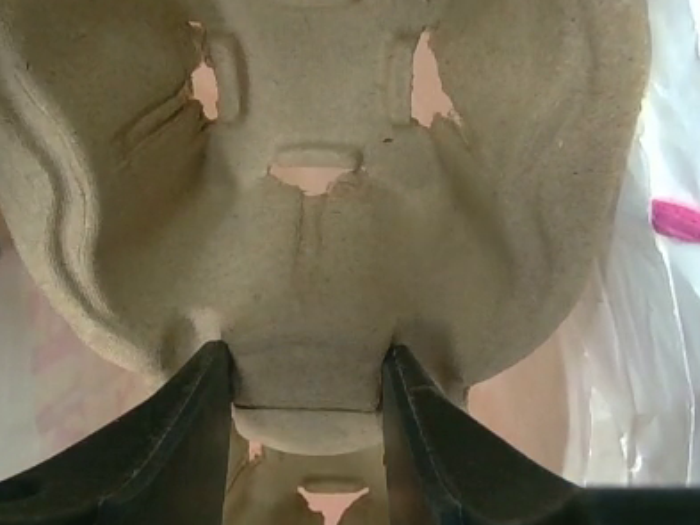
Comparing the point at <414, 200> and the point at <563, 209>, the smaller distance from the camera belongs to the point at <563, 209>.
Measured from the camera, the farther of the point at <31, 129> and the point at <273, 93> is the point at <273, 93>.
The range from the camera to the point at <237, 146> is 15.6 cm.
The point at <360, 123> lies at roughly 15.1 cm from the camera.
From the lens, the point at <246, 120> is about 15.3 cm away.
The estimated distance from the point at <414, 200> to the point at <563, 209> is 4.1 cm.
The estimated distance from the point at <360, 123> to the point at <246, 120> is 2.5 cm.
